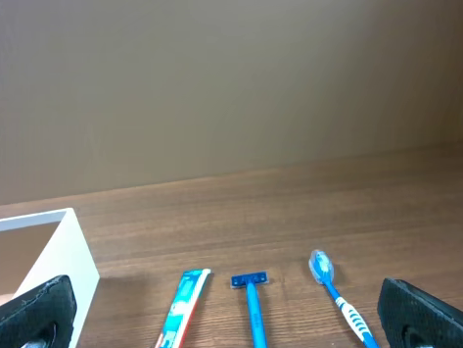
### Which sideways nudge to the blue toothbrush located at 321,268 is the risky one with the blue razor located at 248,279 nearby, left or right from the camera's view?
left

### One person says the toothpaste tube located at 193,278 is left of the blue toothbrush located at 321,268 in the camera view; another says right. Which word did the mistaken person use: left or right?
right

